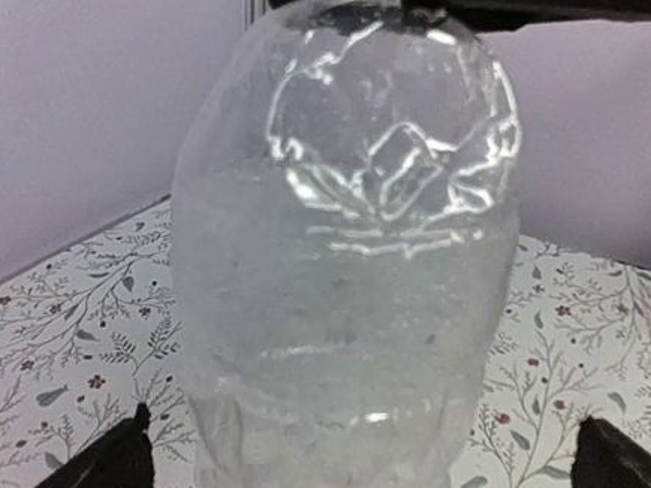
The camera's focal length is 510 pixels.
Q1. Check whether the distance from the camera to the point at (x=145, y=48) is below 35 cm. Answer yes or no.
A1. No.

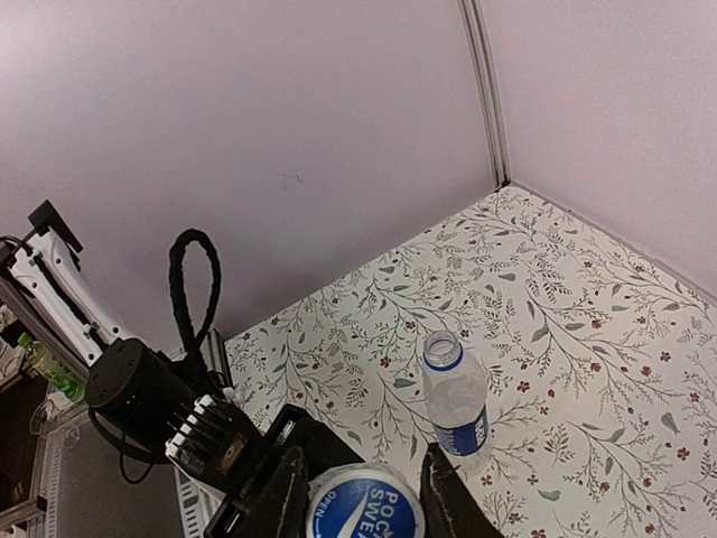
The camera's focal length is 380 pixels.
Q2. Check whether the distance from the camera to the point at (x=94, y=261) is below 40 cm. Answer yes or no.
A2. No.

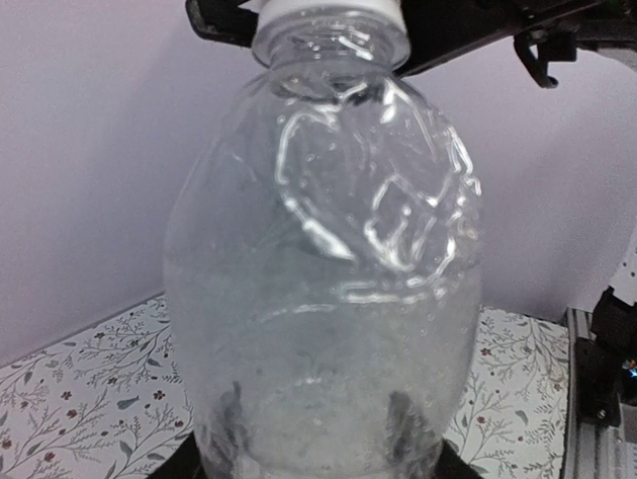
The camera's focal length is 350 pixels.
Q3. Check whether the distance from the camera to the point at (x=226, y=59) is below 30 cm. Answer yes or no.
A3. No.

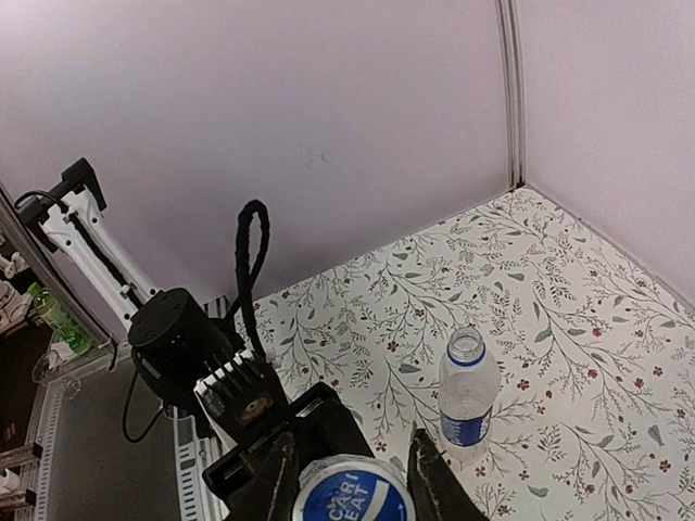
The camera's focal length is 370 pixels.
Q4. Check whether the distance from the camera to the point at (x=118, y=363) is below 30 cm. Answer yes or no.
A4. No.

